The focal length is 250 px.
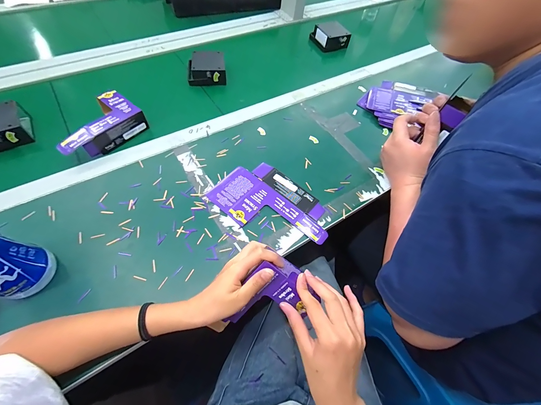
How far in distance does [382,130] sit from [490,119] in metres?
0.316

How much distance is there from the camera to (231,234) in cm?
42.0

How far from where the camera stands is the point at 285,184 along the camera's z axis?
477 millimetres

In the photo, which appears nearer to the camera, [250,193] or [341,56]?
[250,193]

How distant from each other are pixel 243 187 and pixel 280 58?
2.200 feet

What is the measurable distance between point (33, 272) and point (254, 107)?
48.5 cm

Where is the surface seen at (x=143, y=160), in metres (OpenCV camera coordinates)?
(-0.242, -0.080, 0.475)

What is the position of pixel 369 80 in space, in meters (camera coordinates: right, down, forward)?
(0.265, -0.327, 0.669)

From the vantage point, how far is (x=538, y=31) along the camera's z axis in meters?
0.294

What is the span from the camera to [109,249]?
386 millimetres

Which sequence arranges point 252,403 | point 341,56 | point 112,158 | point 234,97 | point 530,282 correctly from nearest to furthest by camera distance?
1. point 530,282
2. point 252,403
3. point 112,158
4. point 234,97
5. point 341,56

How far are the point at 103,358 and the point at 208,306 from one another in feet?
0.496

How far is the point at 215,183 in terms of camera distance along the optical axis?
46.7 centimetres

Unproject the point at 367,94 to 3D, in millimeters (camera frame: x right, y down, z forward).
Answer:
(249, -279, 640)

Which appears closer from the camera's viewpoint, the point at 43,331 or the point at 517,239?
the point at 517,239

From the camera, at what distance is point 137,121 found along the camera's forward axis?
49.8 cm

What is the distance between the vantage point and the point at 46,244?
1.241 feet

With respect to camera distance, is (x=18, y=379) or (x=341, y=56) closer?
(x=18, y=379)

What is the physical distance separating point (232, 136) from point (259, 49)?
487 millimetres

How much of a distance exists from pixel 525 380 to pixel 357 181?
1.344 ft

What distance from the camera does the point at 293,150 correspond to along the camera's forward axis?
525mm

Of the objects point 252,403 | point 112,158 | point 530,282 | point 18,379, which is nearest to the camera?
point 18,379

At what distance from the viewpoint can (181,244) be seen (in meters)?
0.401
